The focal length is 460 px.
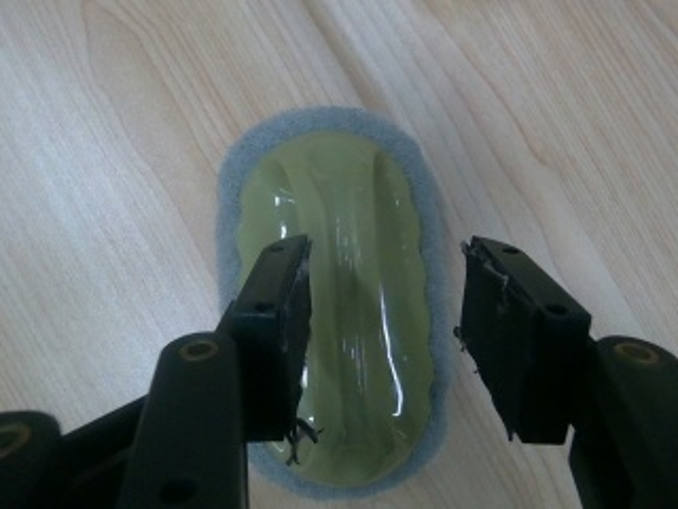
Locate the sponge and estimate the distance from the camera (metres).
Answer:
(346, 213), 0.146 metres

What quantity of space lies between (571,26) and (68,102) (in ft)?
0.69

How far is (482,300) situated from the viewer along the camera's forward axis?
0.310ft

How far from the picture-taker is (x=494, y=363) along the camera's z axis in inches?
3.44

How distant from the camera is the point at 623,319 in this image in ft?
0.64

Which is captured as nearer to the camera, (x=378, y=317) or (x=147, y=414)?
(x=147, y=414)

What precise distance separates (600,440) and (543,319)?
0.061ft

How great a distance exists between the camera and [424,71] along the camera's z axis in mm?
191

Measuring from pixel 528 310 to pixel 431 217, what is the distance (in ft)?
0.34

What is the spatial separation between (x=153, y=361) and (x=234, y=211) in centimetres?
6.7

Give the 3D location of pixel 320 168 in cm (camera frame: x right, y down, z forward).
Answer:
(-0.6, -2.8, 14.8)

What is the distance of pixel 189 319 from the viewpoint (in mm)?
178

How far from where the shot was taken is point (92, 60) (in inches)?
7.03

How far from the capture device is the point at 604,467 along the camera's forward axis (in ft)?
0.20

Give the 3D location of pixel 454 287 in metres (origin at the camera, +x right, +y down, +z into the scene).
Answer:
(0.047, 0.013, 0.188)

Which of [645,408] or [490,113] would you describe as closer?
[645,408]

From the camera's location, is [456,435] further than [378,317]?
Yes

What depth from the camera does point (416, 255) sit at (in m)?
0.16
